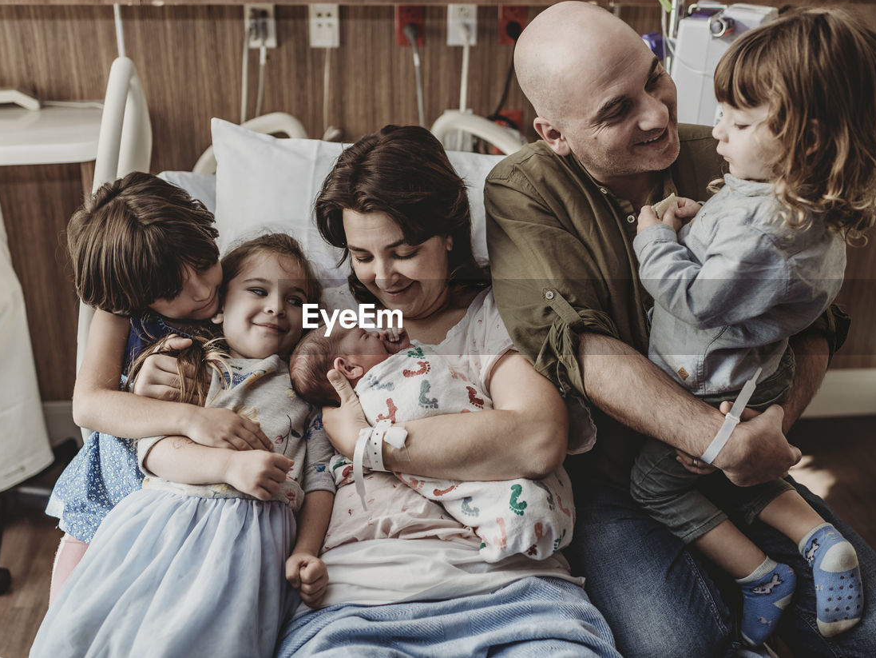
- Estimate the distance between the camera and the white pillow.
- approximately 2.51 metres
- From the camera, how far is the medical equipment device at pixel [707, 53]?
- approximately 2.54 metres
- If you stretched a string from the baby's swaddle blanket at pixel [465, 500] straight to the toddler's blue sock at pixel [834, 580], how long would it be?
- approximately 0.66 metres
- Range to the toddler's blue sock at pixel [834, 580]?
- approximately 2.07 metres
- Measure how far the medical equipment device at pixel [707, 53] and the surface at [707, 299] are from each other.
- approximately 0.84 metres
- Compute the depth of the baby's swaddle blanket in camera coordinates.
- approximately 2.02 metres
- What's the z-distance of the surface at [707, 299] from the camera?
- approximately 1.90 metres
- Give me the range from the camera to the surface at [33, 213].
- approximately 3.26 metres
